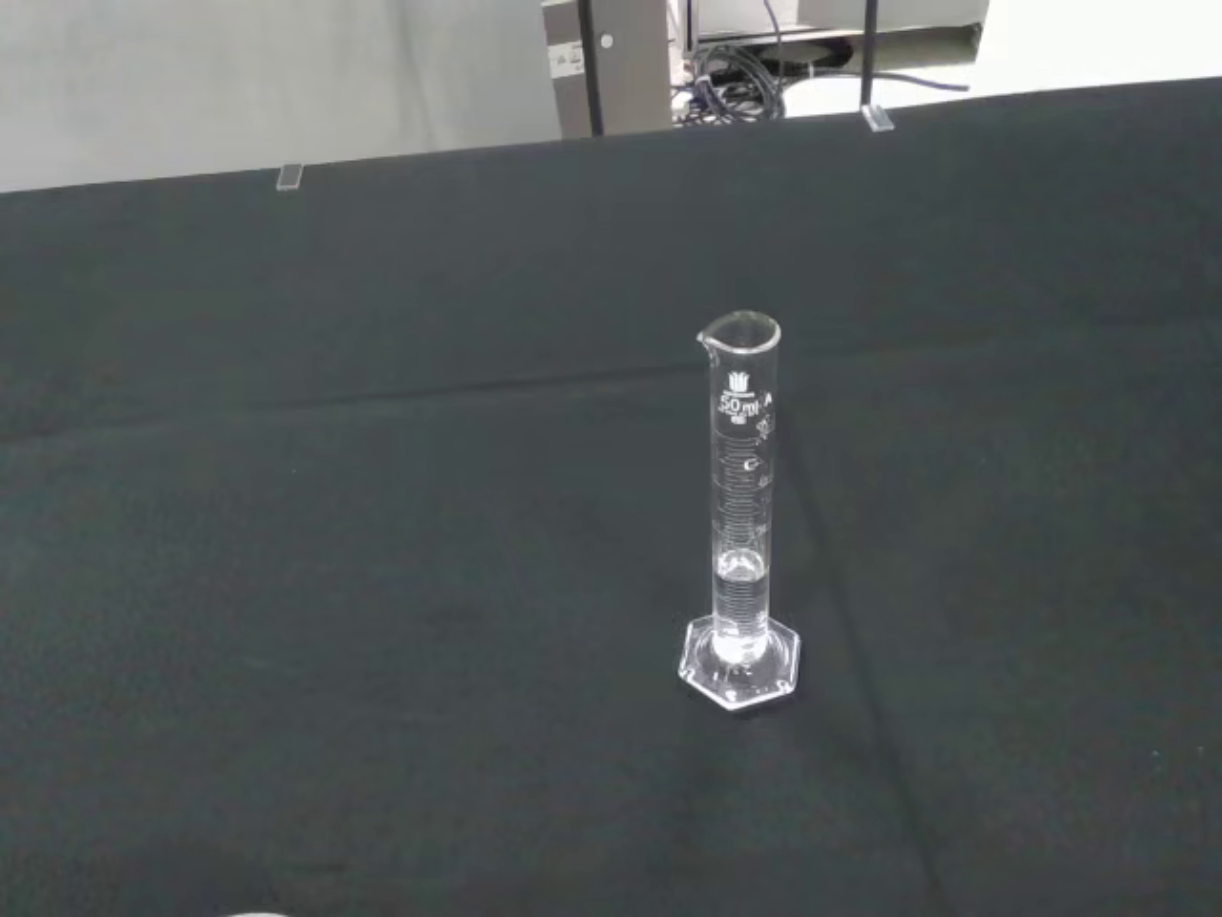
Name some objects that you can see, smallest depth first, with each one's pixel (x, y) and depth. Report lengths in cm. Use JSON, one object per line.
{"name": "clear glass graduated cylinder", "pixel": [743, 346], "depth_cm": 44.8}
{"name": "black cable bundle", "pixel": [732, 85], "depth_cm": 261.0}

